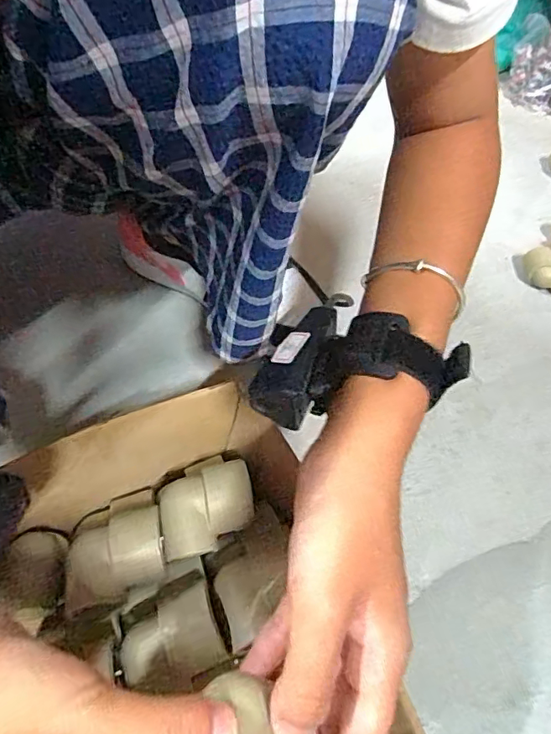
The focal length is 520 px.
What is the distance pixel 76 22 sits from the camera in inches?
6.45

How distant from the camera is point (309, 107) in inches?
7.04

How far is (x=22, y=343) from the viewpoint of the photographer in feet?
1.643

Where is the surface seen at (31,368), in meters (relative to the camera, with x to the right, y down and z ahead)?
(-0.222, -0.003, 0.487)

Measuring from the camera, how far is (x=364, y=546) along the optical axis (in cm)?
21.4

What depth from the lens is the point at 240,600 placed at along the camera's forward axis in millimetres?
321

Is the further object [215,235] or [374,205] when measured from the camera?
[374,205]

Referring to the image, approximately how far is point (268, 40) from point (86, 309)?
1.406ft

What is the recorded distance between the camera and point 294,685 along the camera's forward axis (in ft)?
0.649

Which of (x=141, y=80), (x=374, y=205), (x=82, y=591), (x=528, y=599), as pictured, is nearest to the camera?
(x=141, y=80)

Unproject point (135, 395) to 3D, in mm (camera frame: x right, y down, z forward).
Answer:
(-126, 22, 484)

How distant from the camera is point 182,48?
6.75 inches

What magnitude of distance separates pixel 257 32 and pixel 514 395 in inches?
16.91

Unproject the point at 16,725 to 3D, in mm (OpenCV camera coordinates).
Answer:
(-83, 114, 184)

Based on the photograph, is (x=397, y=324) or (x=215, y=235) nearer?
(x=397, y=324)

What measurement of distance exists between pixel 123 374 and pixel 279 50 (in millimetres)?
382

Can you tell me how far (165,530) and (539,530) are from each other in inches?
11.70

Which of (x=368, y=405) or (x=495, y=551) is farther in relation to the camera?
(x=495, y=551)

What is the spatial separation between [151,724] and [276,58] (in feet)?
0.739

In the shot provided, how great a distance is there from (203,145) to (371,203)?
42.2cm

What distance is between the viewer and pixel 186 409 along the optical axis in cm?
36.5

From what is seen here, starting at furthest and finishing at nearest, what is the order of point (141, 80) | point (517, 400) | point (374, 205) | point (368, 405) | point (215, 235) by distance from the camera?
1. point (374, 205)
2. point (517, 400)
3. point (215, 235)
4. point (368, 405)
5. point (141, 80)

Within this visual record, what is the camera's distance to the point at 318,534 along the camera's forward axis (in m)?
0.209
